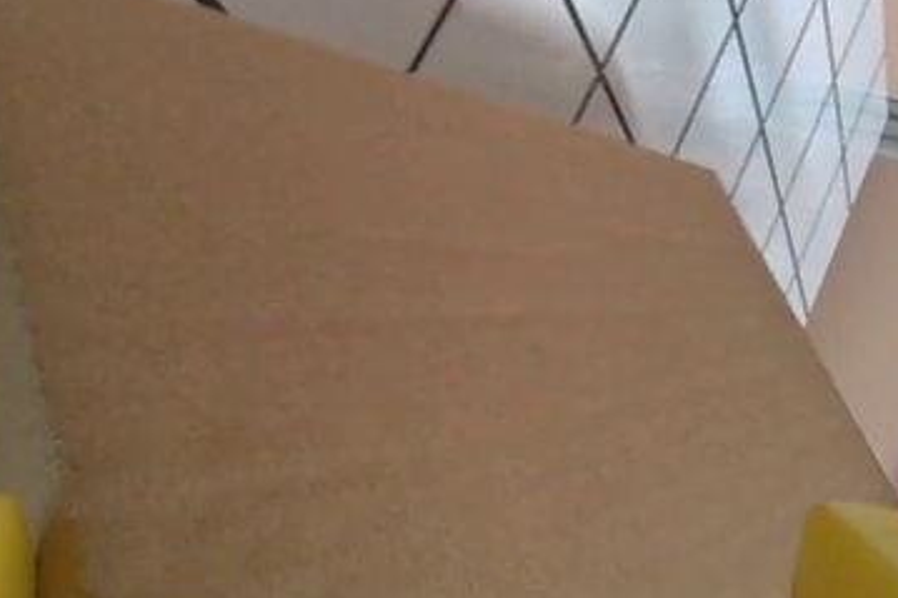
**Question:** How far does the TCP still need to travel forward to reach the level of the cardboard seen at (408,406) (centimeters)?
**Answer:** 4.4 centimeters ahead.

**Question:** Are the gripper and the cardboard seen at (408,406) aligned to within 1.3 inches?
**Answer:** Yep.

